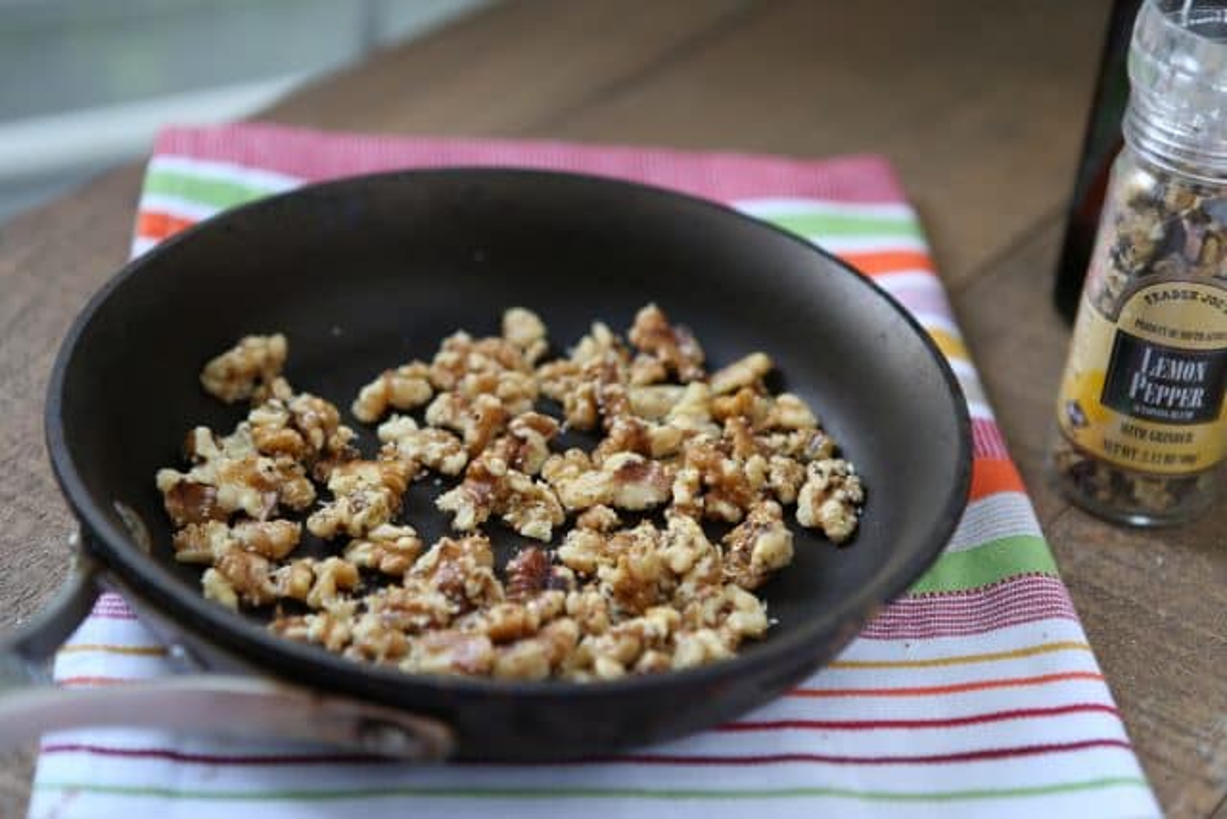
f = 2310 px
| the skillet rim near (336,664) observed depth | 59.3 cm |
